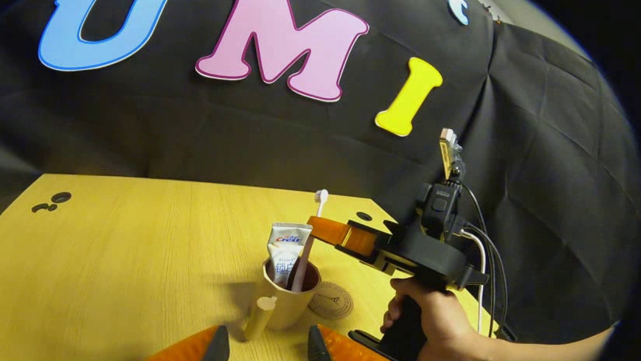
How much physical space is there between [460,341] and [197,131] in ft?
2.096

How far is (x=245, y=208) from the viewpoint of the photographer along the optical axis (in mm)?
576

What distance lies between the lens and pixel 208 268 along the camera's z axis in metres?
0.356

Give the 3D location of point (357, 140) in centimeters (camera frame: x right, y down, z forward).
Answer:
(10.9, -13.4, 71.5)

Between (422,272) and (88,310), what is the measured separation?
424mm

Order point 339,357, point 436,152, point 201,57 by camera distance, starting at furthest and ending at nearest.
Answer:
point 436,152 > point 201,57 > point 339,357

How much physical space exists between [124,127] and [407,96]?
2.478ft

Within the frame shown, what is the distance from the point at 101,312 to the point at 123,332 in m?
0.049

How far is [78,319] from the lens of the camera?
153 mm

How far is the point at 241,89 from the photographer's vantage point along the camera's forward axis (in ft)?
1.682

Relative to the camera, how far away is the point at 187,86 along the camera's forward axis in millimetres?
453

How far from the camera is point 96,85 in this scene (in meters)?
0.332

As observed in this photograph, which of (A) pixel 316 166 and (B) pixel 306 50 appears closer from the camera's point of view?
(B) pixel 306 50

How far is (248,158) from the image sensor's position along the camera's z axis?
622 mm

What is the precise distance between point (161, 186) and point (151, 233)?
0.209m

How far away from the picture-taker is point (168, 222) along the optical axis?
0.423 m

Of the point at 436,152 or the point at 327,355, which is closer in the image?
the point at 327,355

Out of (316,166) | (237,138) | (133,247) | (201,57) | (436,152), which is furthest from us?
(436,152)

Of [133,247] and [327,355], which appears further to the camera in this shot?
[133,247]

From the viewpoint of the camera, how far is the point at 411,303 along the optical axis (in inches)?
9.10

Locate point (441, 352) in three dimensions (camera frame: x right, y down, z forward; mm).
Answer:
(135, 180, 171)

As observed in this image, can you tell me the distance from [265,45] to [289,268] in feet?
1.667

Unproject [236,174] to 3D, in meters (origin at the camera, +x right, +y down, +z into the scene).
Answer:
(-0.222, -0.022, 0.634)
